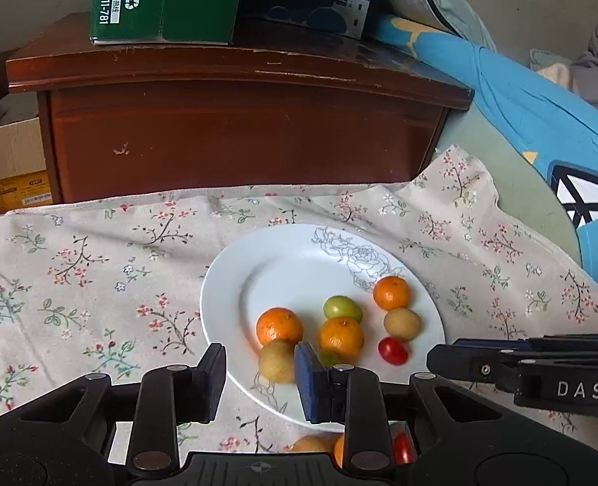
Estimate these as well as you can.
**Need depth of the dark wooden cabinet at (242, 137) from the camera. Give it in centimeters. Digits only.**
34.6

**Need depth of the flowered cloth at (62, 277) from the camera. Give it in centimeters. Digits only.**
26.4

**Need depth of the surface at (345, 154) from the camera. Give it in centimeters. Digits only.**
41.4

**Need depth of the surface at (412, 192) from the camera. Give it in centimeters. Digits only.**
48.2

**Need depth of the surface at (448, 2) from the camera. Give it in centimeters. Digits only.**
42.4

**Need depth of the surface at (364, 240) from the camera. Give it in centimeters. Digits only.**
36.9

